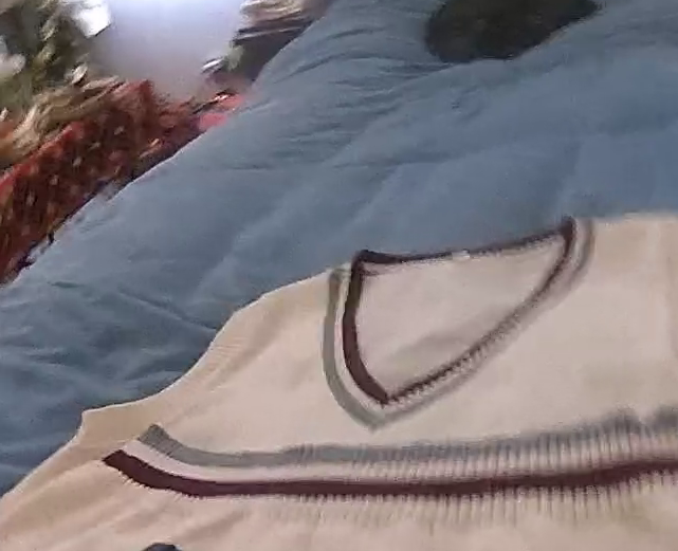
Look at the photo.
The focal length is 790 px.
how far is pixel <542, 4> from pixel <583, 55> in real life
Answer: Roughly 0.33m
Depth check: which is nearer the camera, pixel <431, 25> or pixel <23, 323>?
Answer: Pixel <23, 323>
Is pixel <583, 55> at less than 0.5m from the camera?
Answer: Nope
With pixel <335, 124> as zero, what's the depth of pixel <542, 4>?
Answer: Roughly 0.27m
Pixel <90, 8> is how far from the camera?
Answer: Roughly 2.63m
